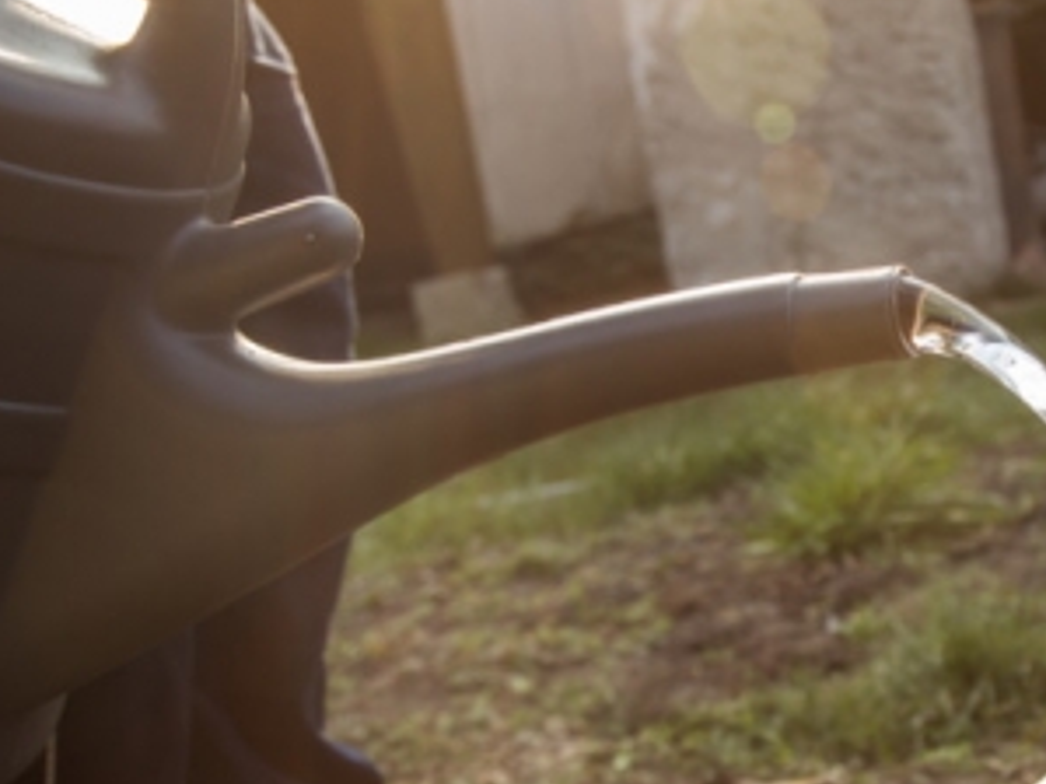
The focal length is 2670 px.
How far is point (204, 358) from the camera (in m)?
1.01
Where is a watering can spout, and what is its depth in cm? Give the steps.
Location: (344, 439)
Opposite edges: (29, 530), (904, 271)
Apparent span = sqrt((904 - 29)^2 + (530 - 271)^2) = 913 px
True span ≈ 34.7 cm
Distance = focal length * true span / apparent span = 2670 * 34.7 / 913 = 101.5 cm
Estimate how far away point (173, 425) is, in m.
1.00
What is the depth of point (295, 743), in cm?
144.2
